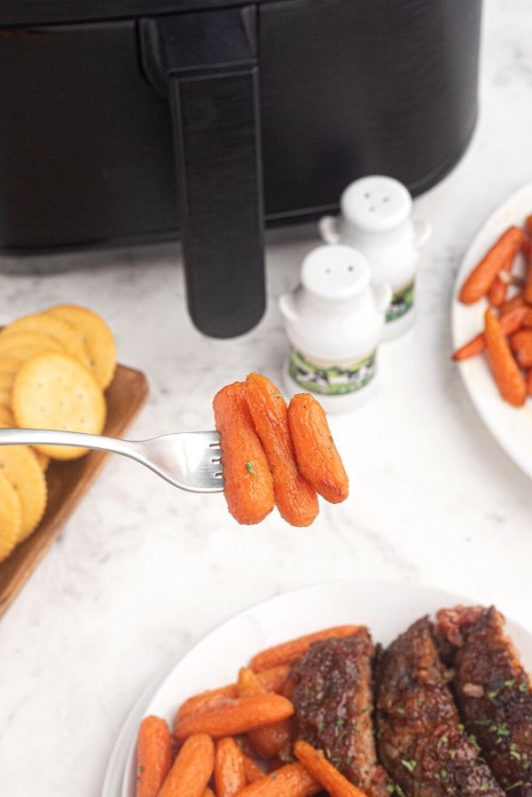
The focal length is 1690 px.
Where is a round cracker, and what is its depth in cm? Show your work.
Location: (58, 399)
Opposite edges: (30, 359), (86, 450)
Apparent size = √((86 - 30)² + (450 - 359)²) = 107 px
True size ≈ 4.8 cm
Distance = focal length × true size / apparent size = 1690 × 4.8 / 107 = 75.8 cm
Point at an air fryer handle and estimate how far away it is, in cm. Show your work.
Location: (215, 162)
Opposite edges: (202, 13), (231, 335)
Apparent size = √((231 - 202)² + (335 - 13)²) = 323 px
True size ≈ 13.9 cm
Distance = focal length × true size / apparent size = 1690 × 13.9 / 323 = 72.7 cm
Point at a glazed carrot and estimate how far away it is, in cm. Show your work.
Location: (279, 452)
Opposite edges: (254, 374), (304, 524)
Apparent size = √((304 - 254)² + (524 - 374)²) = 158 px
True size ≈ 5.8 cm
Distance = focal length × true size / apparent size = 1690 × 5.8 / 158 = 62.0 cm
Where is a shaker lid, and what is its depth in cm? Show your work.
Location: (376, 204)
Opposite edges: (340, 204), (411, 204)
Apparent size = 411 - 340 = 71 px
True size ≈ 3.4 cm
Distance = focal length × true size / apparent size = 1690 × 3.4 / 71 = 80.9 cm
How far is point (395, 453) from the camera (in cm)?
81.2
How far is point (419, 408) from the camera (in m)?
0.829
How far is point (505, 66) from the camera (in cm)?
99.2
